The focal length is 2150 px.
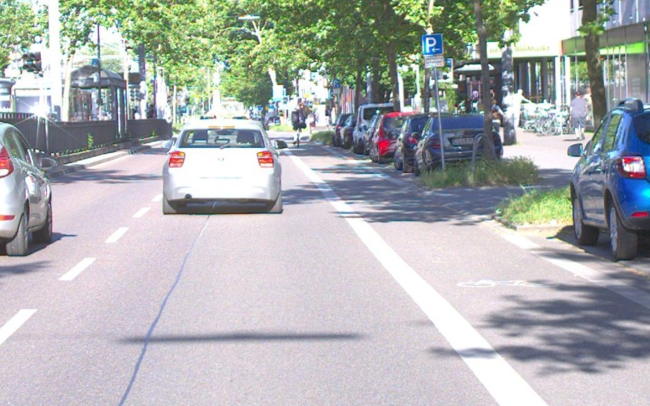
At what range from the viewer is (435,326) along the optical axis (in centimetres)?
1508

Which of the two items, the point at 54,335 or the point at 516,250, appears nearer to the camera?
the point at 54,335

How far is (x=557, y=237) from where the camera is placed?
2559cm

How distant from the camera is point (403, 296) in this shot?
689 inches

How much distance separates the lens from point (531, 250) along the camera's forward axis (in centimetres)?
2360

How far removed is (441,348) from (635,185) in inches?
314

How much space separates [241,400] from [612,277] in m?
8.86

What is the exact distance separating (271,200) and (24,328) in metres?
16.5

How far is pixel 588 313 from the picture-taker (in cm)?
1600

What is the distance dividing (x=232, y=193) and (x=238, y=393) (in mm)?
19091

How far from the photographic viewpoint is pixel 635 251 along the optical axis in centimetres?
2154

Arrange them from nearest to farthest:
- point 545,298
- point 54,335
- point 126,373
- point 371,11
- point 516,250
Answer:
1. point 126,373
2. point 54,335
3. point 545,298
4. point 516,250
5. point 371,11

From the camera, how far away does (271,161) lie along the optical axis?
30.7m

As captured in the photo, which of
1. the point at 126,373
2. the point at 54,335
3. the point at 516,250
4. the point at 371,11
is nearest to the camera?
the point at 126,373

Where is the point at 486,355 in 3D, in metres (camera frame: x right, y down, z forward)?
(1.00, 0.93, 13.34)

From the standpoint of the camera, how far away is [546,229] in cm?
2658

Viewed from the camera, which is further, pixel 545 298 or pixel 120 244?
pixel 120 244

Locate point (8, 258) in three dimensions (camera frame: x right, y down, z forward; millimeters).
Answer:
(-3228, 566, 21823)

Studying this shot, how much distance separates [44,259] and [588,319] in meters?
8.01

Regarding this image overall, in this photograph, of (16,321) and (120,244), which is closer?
(16,321)

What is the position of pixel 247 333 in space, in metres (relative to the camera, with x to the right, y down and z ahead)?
(-0.53, 0.88, 14.57)

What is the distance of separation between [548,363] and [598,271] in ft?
24.9

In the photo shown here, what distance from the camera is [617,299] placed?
17212mm
